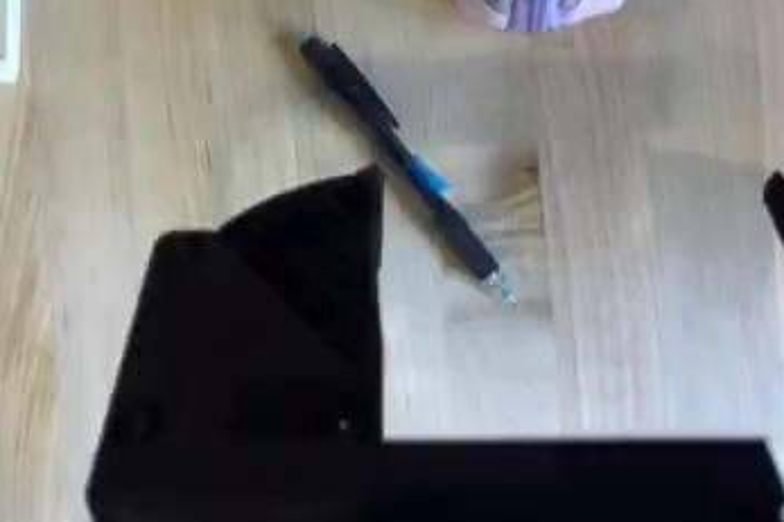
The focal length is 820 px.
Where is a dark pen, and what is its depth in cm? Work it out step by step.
Location: (326, 57)
Opposite edges: (309, 35), (514, 302)
Size in the image = √((514 − 309)² + (302 − 35)²) = 337 px
Physical size ≈ 14.6 cm
Depth = focal length × physical size ÷ size in the image = 820 × 14.6 ÷ 337 = 35.5 cm
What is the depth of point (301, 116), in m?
0.369
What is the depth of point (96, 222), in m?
0.383
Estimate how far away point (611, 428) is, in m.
0.349
